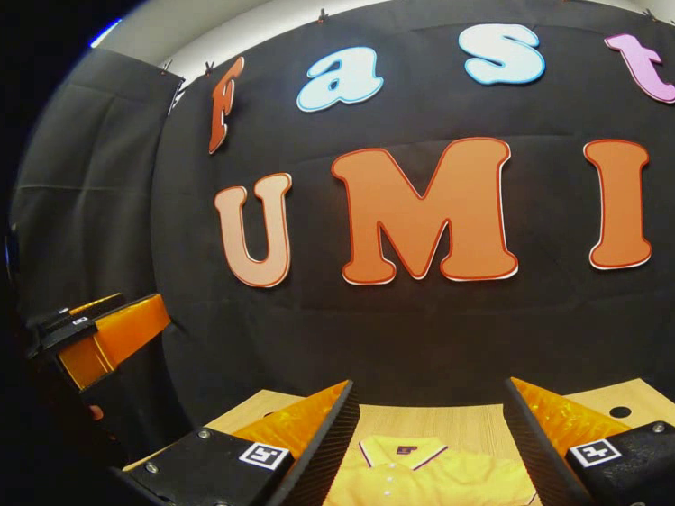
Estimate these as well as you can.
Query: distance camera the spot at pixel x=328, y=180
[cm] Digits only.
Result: 60.9
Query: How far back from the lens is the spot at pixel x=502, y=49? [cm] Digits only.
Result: 41.8
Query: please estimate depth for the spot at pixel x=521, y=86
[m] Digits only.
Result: 0.413
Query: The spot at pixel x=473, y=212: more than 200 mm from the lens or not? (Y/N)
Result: Y
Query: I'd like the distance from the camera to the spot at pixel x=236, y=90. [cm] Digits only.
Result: 72.2
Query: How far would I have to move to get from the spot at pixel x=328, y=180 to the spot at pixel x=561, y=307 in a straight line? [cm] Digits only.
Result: 57.5
